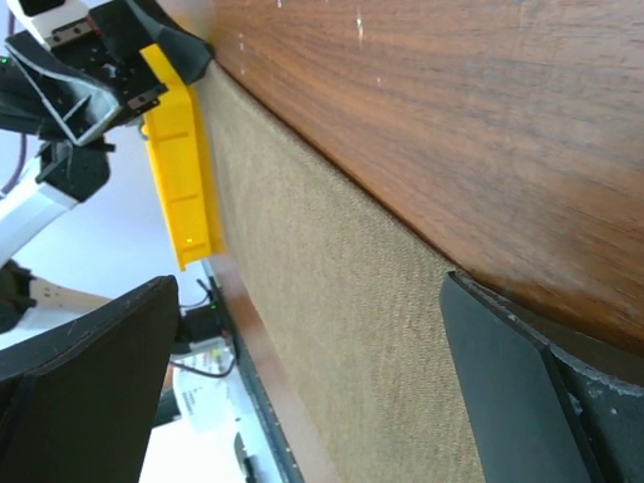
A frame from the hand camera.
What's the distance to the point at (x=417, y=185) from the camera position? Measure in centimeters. 16
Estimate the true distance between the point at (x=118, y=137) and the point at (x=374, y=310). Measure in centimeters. 89
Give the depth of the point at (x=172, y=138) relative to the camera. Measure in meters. 0.65
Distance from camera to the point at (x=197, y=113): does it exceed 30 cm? yes
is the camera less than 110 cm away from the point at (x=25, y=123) yes
